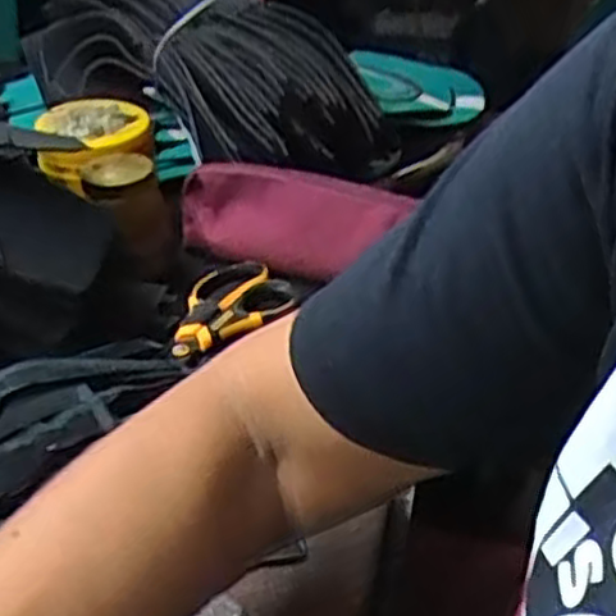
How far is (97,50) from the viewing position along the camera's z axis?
824 millimetres

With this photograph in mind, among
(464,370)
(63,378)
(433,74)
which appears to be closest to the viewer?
(464,370)

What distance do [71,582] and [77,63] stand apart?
2.086 feet

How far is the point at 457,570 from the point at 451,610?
28 millimetres

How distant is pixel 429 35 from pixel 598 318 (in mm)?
1814

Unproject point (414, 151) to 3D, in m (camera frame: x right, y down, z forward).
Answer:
(0.098, -0.144, 0.843)

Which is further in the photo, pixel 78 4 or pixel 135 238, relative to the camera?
pixel 78 4

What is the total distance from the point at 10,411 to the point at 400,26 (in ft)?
5.58

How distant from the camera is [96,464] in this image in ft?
1.08

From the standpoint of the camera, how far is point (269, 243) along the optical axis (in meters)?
0.68

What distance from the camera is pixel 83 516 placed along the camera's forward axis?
1.023 feet

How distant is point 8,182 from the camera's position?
55.9 centimetres

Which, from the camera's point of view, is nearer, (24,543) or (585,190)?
(585,190)

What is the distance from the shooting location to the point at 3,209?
53.7 cm

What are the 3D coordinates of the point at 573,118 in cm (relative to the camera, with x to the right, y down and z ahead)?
(7.3, -5.2, 25.4)

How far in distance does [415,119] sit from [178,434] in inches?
23.22

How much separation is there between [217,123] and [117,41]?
0.15m

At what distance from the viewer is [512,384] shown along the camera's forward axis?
0.962ft

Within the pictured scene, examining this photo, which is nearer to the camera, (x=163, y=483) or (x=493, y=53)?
(x=163, y=483)

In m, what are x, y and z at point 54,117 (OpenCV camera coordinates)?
(-0.201, -0.151, 0.710)

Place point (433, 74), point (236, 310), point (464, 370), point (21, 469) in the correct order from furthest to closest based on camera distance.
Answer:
point (433, 74), point (236, 310), point (21, 469), point (464, 370)

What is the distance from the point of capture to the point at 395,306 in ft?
0.97

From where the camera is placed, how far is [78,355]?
1.744 feet
